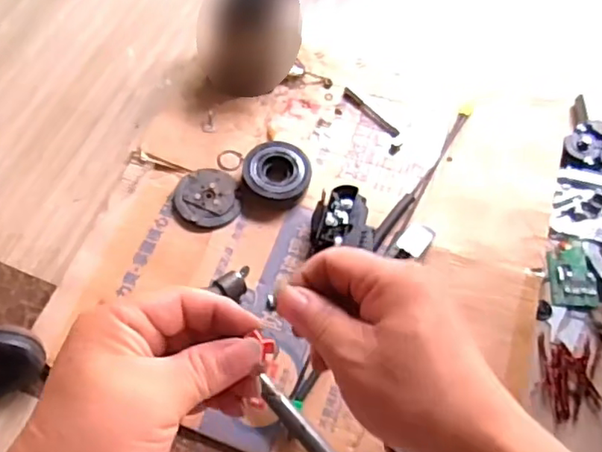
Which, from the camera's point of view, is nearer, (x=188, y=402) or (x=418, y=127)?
(x=188, y=402)

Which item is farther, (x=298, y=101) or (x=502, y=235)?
(x=298, y=101)

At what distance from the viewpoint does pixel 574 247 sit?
92.7 cm

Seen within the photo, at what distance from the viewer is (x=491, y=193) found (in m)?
0.951

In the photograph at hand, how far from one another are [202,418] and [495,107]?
69.0 cm

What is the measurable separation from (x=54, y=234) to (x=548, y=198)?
74.8 cm

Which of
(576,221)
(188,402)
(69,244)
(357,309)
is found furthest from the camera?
(576,221)

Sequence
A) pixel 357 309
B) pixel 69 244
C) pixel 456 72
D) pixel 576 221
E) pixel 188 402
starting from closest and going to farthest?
1. pixel 188 402
2. pixel 357 309
3. pixel 69 244
4. pixel 576 221
5. pixel 456 72

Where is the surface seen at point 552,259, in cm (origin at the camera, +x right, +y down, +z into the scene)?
(36.1, 5.0, 92.3)

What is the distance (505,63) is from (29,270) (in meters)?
0.882

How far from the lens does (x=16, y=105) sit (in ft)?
3.329

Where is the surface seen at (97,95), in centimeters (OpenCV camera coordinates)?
(-36.1, -23.0, 102.4)

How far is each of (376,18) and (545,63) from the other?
12.26 inches

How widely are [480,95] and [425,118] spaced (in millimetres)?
109

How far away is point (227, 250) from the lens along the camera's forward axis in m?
0.872

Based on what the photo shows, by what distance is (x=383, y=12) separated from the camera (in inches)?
46.45

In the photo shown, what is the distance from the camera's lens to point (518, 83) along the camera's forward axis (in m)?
1.082

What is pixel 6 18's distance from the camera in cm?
113.4

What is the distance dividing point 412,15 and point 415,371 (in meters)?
1.043

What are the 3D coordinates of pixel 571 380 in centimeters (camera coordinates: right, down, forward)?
(35.3, 20.6, 83.6)

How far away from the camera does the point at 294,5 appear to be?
99.1cm

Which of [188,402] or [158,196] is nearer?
[188,402]

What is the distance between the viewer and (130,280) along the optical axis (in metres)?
0.833
